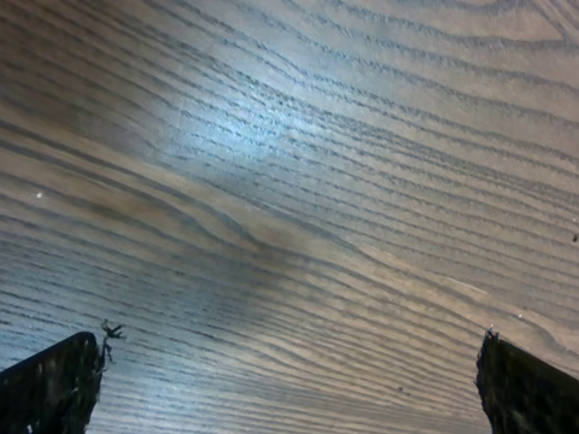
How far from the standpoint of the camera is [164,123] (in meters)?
0.130

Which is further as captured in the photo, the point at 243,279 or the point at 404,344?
the point at 404,344

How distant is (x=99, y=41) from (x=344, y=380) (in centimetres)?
16.8

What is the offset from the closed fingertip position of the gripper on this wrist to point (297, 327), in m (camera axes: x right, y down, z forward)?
(0.003, 0.014, 0.073)

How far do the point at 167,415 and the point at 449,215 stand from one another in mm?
149

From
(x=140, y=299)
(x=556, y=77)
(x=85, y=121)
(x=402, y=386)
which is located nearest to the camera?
(x=85, y=121)

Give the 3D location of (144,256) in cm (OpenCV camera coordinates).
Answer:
(-5.2, 1.4, 14.0)

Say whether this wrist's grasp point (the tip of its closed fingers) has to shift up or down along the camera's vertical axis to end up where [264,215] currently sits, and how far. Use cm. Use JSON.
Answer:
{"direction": "up", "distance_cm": 3.5}

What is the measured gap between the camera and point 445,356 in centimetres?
20.2

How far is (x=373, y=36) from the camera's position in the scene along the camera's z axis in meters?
0.144

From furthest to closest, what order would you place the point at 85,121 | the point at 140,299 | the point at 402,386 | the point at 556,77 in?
the point at 402,386
the point at 556,77
the point at 140,299
the point at 85,121

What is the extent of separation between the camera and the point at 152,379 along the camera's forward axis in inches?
6.06

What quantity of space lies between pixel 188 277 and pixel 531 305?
0.185 meters

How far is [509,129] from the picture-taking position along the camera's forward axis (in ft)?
0.575

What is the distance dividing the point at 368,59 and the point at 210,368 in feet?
0.448

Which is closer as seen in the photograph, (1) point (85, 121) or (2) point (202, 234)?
(1) point (85, 121)

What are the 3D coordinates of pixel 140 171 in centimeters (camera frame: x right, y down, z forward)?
(-5.0, -1.5, 13.2)

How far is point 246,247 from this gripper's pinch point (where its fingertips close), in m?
0.062

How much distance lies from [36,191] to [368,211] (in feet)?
0.392

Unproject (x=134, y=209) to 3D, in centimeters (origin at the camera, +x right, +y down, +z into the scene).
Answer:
(-5.3, -0.3, 13.4)

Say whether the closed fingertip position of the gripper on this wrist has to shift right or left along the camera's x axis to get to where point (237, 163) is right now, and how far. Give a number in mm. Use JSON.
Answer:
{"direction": "left", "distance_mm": 19}

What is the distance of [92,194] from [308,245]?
3.17 inches

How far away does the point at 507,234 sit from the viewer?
193 millimetres

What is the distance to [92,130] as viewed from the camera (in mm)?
124

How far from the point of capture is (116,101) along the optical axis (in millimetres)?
124

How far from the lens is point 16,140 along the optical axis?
118mm

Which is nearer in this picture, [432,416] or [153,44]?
[153,44]
